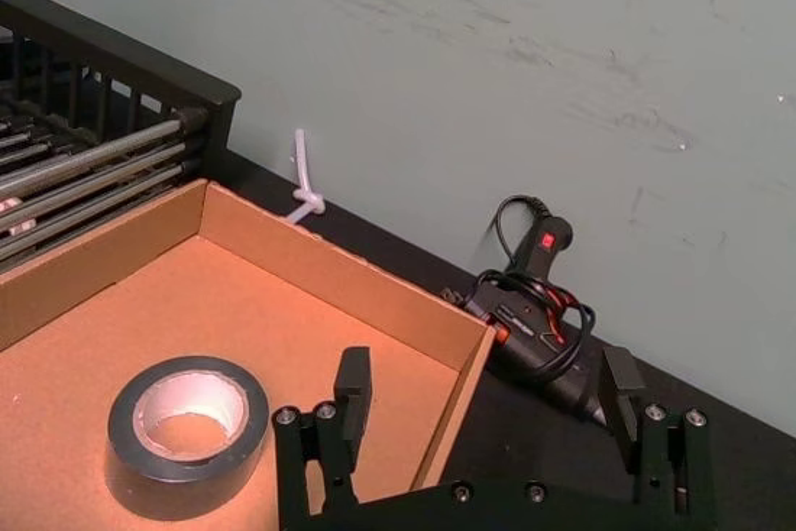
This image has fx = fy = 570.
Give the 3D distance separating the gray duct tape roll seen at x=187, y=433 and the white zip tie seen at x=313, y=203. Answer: 7.9 inches
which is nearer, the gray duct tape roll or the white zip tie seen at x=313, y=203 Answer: the gray duct tape roll
